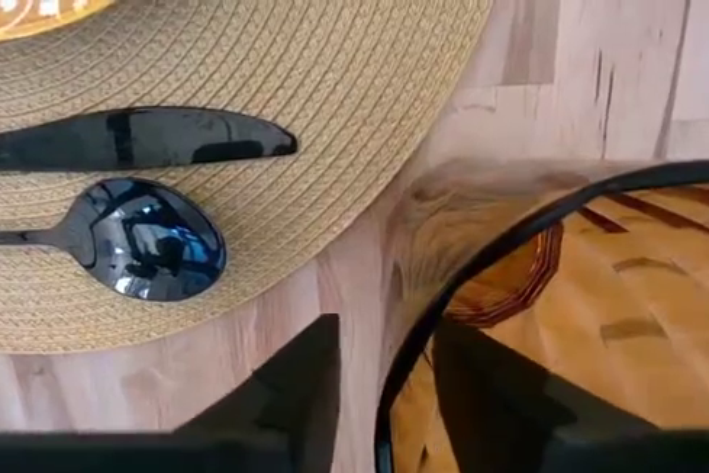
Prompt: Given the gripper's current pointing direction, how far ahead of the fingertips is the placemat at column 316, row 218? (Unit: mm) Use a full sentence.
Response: The forward offset of the placemat at column 316, row 218 from the gripper's fingertips along the tool axis is 74 millimetres.

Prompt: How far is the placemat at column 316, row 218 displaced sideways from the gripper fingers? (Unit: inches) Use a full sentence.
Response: The off-center distance of the placemat at column 316, row 218 from the gripper centerline is 0.8 inches left.

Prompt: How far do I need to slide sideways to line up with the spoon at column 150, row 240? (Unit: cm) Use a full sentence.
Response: The left-right offset of the spoon at column 150, row 240 with respect to the end effector is 7.4 centimetres left.

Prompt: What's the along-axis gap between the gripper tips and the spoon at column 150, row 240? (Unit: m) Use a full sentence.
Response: Along the tool axis, the spoon at column 150, row 240 sits beyond the tool tip by 0.053 metres.

